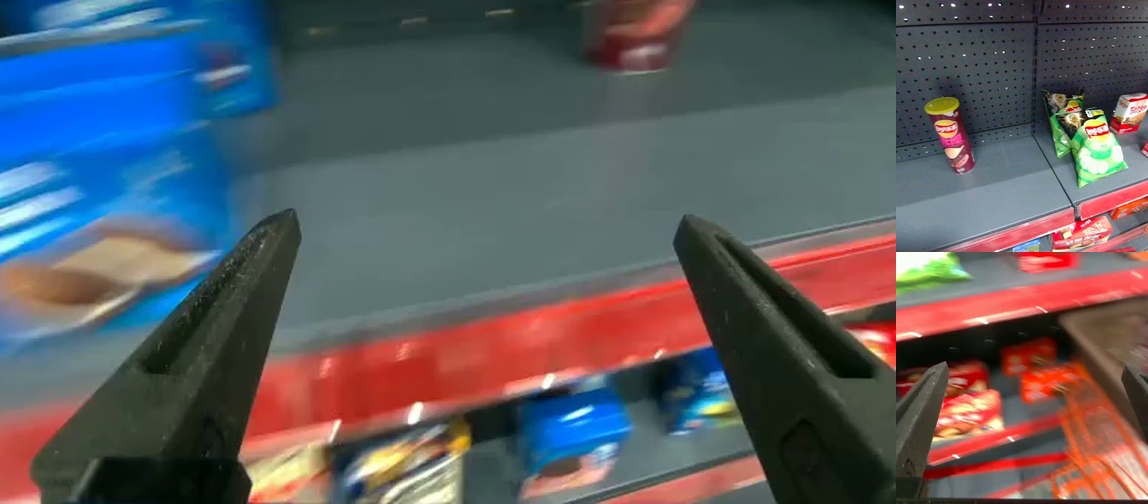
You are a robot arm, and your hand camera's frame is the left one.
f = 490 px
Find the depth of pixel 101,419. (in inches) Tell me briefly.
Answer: It's 2.7 inches away.
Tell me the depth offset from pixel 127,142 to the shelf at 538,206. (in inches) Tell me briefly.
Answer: Approximately 4.1 inches.
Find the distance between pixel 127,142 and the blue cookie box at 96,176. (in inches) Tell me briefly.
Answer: Close to 0.7 inches.
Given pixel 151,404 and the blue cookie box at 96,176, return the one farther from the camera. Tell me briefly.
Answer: The farther one is the blue cookie box at 96,176.
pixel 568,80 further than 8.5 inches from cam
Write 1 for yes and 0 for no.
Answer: 1
